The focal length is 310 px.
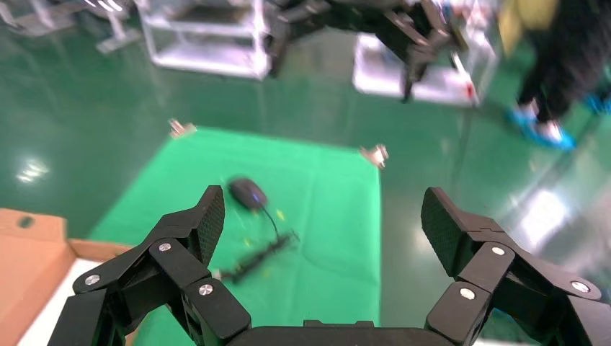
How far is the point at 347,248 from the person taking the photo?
2.047ft

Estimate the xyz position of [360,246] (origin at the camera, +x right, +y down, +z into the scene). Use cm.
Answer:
(10.9, 14.0, 62.8)

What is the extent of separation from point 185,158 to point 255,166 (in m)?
0.18

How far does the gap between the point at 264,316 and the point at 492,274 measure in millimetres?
490

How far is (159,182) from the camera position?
72.3 centimetres

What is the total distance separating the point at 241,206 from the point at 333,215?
201mm

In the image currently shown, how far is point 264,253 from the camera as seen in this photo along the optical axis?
23.55 inches

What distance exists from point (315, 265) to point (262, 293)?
0.11 metres

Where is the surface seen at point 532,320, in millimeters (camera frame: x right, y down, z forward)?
(72, 45, 98)

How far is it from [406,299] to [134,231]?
0.54m

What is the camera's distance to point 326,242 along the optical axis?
630 mm

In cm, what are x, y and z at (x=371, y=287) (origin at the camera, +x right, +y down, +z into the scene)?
(11.9, 20.1, 57.0)

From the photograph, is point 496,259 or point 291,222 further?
point 291,222

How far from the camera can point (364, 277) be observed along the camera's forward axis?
1.910ft

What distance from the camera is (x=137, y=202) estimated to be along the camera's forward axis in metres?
0.68

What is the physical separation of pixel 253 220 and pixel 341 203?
0.642 feet

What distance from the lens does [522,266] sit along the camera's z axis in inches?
4.08

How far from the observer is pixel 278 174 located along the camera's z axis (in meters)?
0.76

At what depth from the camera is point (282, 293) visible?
0.55 m

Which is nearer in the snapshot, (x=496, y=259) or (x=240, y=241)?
(x=496, y=259)
